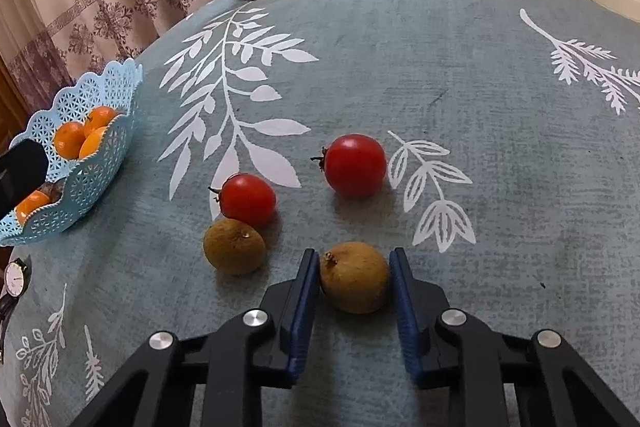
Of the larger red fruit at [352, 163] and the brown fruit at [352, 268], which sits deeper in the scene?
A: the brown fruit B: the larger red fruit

B

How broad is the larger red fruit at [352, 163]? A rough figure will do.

3cm

